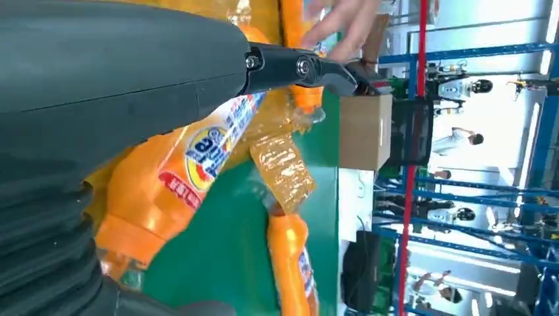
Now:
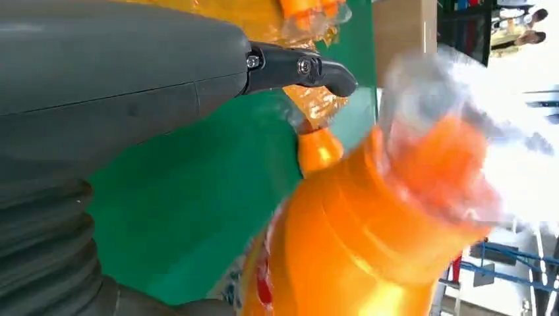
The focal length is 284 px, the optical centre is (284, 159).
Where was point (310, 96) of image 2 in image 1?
[282, 184]
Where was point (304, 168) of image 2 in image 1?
[271, 245]
